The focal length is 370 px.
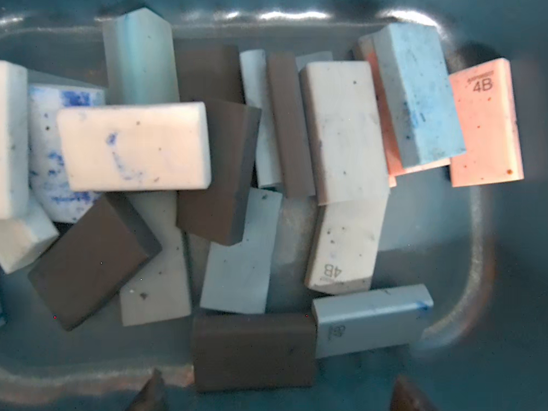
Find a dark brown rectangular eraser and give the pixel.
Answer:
(251,350)

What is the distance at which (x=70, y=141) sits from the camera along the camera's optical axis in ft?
0.369

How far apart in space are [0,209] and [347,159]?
10.7 centimetres

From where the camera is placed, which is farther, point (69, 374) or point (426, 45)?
point (69, 374)

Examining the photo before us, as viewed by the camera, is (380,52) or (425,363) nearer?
(380,52)

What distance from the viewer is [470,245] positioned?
0.158m

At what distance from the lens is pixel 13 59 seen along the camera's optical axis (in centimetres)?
13.8

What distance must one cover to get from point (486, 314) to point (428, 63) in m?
0.099

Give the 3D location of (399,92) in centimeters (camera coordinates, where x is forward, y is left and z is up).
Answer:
(11.9, -4.1, 3.5)

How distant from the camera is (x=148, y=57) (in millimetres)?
129

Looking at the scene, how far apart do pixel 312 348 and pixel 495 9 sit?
0.138 meters

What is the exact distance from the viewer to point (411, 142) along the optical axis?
0.390ft

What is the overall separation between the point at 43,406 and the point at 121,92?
0.109 m

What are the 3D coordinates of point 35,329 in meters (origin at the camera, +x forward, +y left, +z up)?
(0.142, 0.089, -0.043)

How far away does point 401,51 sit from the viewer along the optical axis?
0.385ft

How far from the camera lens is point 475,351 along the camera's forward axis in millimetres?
144

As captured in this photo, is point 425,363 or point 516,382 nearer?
point 516,382

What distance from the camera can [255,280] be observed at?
140mm
